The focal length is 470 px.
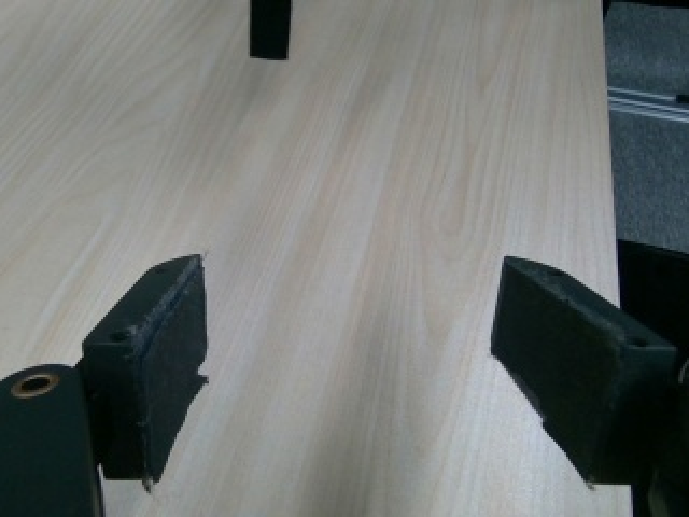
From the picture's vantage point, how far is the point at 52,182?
224 mm

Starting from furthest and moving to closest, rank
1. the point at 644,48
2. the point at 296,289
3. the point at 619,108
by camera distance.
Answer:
the point at 644,48 > the point at 619,108 > the point at 296,289

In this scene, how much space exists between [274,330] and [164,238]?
0.07m

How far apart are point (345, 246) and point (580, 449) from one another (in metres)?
0.14

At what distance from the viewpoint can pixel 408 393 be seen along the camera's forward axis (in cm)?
17.4

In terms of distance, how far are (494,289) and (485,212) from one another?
0.134 ft

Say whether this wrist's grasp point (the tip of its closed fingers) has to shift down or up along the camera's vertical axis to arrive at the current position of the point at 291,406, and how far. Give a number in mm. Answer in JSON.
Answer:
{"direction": "down", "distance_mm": 46}

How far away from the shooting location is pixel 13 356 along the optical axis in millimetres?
175

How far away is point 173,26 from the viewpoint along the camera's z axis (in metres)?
0.30

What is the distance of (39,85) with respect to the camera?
264 mm

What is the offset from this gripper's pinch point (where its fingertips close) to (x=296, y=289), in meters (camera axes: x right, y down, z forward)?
(-0.022, 0.006, 0.082)

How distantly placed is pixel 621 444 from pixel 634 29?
5.853ft

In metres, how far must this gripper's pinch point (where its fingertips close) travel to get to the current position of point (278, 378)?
0.08

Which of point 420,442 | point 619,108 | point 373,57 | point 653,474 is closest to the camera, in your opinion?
point 653,474

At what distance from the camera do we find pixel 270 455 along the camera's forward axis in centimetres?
16.0

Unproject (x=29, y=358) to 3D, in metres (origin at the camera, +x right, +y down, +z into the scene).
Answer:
(-0.125, 0.040, 0.175)

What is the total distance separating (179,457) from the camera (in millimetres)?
159

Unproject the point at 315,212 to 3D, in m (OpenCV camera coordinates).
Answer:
(-0.014, -0.022, 0.218)

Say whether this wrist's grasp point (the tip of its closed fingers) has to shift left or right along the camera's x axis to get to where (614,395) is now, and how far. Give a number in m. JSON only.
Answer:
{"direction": "right", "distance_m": 0.039}

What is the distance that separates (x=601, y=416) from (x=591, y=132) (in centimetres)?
21.7

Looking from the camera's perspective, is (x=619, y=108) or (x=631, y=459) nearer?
(x=631, y=459)

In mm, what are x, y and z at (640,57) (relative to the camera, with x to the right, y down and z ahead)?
(848, -580, 1401)

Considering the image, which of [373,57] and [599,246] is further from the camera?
[373,57]

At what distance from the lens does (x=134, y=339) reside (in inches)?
2.69

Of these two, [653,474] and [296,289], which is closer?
[653,474]

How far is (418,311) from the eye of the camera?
193 mm

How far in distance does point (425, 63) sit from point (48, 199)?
0.22 m
